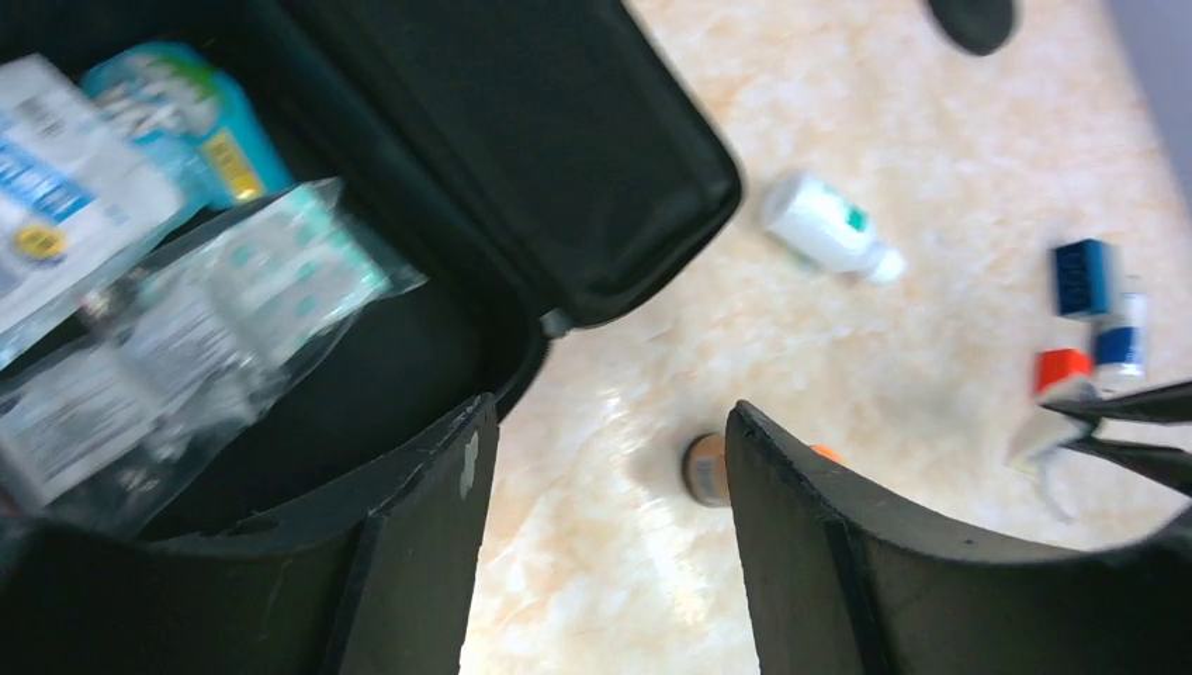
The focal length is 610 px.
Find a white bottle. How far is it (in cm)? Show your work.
Pixel: (817, 221)
Opposite edges: (771, 190), (897, 278)
Size in the image = sqrt((897 - 771)^2 + (278 - 190)^2) = 154 px
Actual size: about 10.7 cm
Distance = focal length * actual size / size in the image = 610 * 10.7 / 154 = 42.4 cm
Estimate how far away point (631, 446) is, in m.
0.363
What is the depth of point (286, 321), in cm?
28.6
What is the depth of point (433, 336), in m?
0.326
